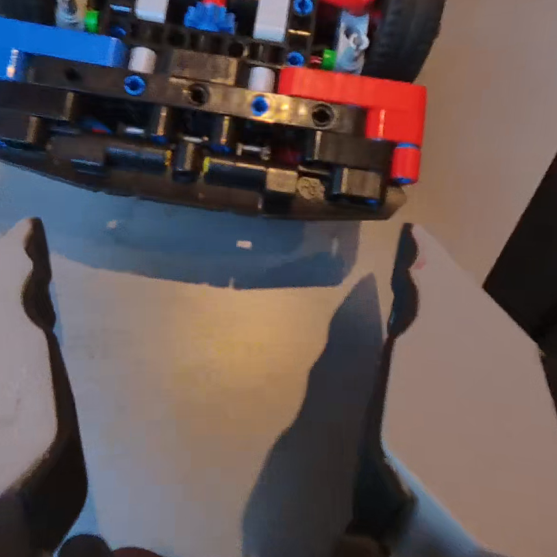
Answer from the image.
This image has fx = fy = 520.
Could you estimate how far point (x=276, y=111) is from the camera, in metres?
0.133 m
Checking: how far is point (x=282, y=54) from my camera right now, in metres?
0.139 m
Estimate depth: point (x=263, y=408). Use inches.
6.3 in
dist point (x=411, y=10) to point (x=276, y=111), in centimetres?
4.4 cm
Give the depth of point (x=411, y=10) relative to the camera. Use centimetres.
13.8 cm
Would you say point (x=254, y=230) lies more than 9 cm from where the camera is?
yes
